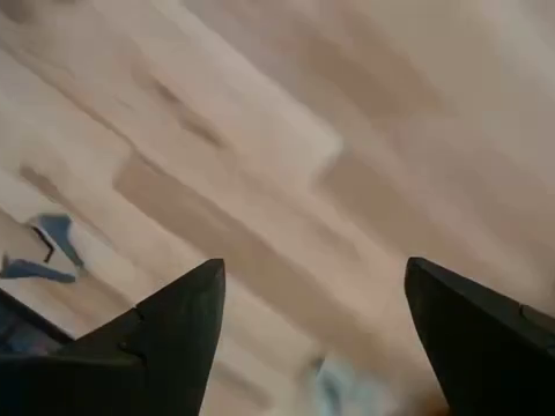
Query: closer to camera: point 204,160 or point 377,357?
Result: Point 204,160.
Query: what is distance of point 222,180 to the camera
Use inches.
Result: 9.4 in.
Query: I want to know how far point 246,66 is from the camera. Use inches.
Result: 8.0 in.
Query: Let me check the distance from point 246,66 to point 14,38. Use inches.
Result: 5.9 in.
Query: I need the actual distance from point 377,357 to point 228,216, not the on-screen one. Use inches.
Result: 6.1 in.
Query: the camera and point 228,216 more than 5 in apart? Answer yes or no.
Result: Yes.
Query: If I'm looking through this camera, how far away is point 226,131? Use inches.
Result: 8.8 in.
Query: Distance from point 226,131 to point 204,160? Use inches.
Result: 1.0 in.
